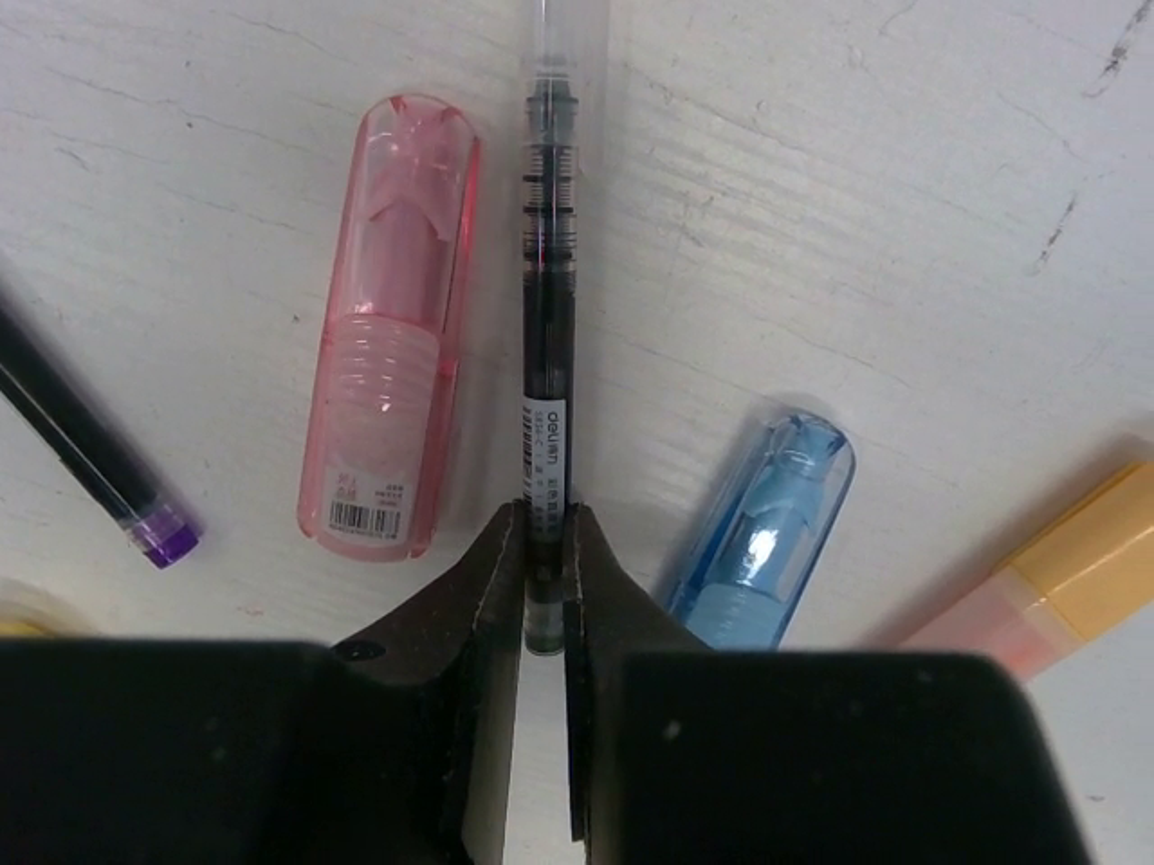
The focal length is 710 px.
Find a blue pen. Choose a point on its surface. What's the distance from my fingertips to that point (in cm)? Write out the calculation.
Where the fingertips would meet: at (547, 522), depth ≈ 14.9 cm
Blue pen: at (751, 563), depth ≈ 14.4 cm
Forward = object depth - fingertip depth = 14.4 - 14.9 = -0.5 cm
Right of the fingertips ≈ 4.2 cm
Down from the fingertips ≈ 0.8 cm
Straight-line distance = √(forward² + right² + down²) = √((-0.5)² + 4.2² + 0.8²) = 4.3 cm
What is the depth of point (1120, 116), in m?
0.128
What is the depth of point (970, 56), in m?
0.124
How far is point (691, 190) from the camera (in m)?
0.130
